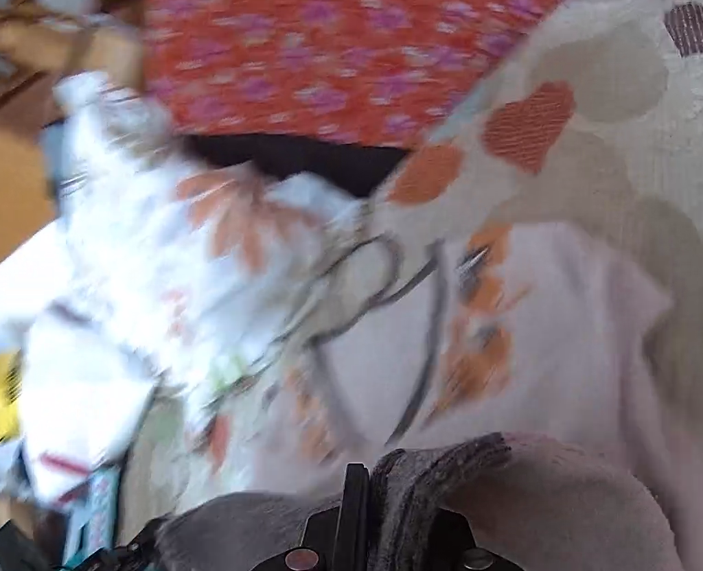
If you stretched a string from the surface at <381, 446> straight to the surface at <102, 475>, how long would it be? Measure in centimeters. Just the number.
80.0
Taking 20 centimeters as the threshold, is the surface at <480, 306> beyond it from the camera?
Yes.
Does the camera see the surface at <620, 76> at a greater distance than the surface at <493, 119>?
No.
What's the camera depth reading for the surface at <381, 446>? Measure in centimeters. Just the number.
27.5
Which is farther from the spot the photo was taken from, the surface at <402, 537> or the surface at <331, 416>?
surface at <331, 416>
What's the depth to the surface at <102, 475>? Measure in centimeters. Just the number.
74.7
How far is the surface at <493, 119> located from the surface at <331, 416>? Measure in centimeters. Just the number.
29.5
